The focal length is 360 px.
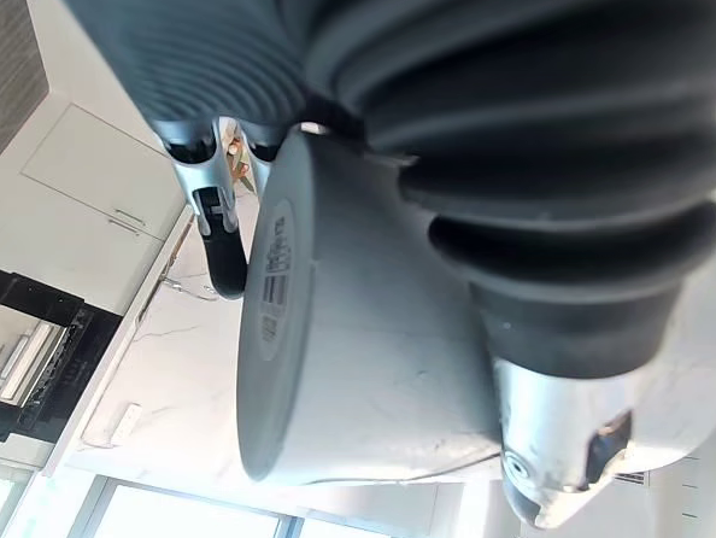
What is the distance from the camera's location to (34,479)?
1470 mm

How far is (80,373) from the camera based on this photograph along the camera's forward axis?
1521 mm

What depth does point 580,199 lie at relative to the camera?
0.048m

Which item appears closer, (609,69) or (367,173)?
(609,69)

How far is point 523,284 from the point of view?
0.056 meters

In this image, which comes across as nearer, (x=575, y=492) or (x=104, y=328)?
(x=575, y=492)

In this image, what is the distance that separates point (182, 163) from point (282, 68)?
57 mm

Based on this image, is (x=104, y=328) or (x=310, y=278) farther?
(x=104, y=328)

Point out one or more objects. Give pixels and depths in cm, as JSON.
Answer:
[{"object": "cup", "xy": [364, 345], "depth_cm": 7.5}]

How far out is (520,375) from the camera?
0.070 meters

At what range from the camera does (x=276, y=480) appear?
8.1cm

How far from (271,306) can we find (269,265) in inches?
0.51

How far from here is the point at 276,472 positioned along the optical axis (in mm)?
78

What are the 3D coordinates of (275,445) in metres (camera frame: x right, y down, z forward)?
(-0.017, 0.037, 0.076)

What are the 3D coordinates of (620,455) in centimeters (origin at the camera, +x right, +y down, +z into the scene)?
(5.8, 4.1, 7.7)

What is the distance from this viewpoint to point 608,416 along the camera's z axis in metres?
0.071

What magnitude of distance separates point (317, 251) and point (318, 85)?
2.9cm

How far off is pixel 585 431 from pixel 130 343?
214.2cm
